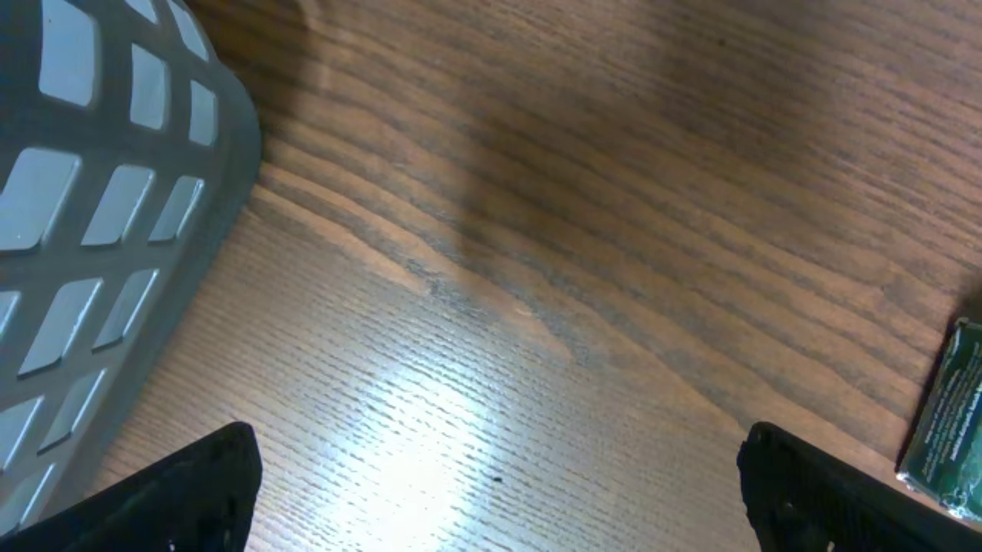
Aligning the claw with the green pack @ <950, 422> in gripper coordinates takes 159 millimetres to the right and 49 millimetres down.
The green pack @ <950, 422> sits 172 millimetres from the camera.
